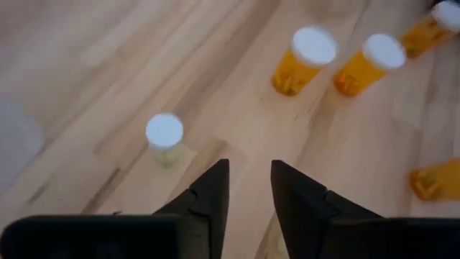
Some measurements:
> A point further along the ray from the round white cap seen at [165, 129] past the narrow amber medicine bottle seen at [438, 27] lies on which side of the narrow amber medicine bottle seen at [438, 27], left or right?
Right
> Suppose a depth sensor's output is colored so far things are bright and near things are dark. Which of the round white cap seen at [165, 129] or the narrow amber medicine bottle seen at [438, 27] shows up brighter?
The narrow amber medicine bottle
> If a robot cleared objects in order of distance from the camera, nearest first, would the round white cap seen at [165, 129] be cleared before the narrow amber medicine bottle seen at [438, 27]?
Yes
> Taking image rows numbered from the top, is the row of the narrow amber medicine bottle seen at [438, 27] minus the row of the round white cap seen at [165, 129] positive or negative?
Negative
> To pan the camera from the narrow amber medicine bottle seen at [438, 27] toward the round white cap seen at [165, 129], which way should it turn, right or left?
Left
